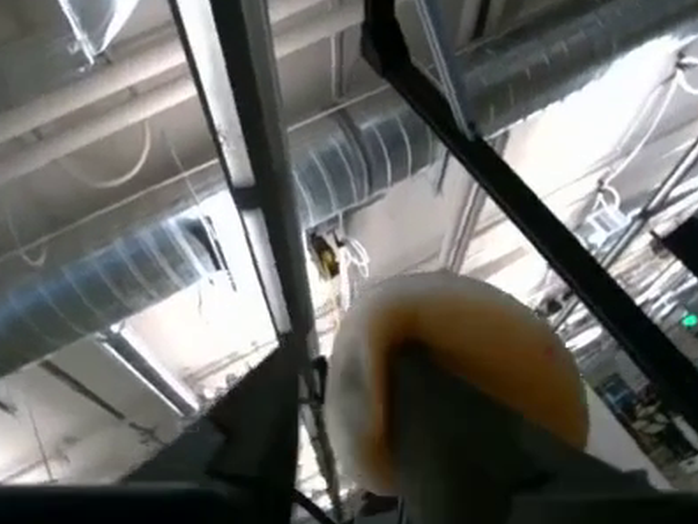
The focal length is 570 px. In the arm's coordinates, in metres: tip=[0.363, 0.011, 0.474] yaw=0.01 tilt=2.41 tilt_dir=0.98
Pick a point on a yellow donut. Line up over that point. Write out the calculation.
Yellow donut: at (492, 367)
Going straight down, the gripper lands at: (354, 374)
Gap right in the image: about 0.023 m
Gap up in the image: about -0.003 m
Image right, in the arm's axes = (cos(yaw), sin(yaw)) = (cos(0.01), sin(0.01)) = (1.000, 0.010)
Image up, in the arm's axes = (-sin(yaw), cos(yaw)) = (-0.010, 1.000)
Move = gap right * image right + gap up * image up = 0.023 * (1.000, 0.010) + (-0.003) * (-0.010, 1.000) = (0.023, -0.003) m
New position = tip + move = (0.363, 0.011) + (0.023, -0.003) = (0.386, 0.008) m
Length of the move = sqrt(0.023^2 + (-0.003)^2) = 0.023 m
Already lined up (within 0.02 m)? 0.023 >= 0.02, so no
